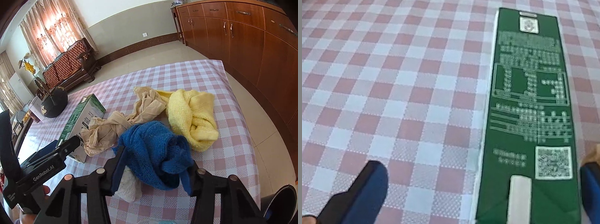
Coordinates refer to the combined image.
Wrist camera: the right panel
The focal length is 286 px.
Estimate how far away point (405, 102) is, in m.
0.186
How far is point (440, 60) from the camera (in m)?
0.217
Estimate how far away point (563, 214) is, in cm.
8.9
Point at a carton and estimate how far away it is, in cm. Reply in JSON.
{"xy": [528, 125], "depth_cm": 11.4}
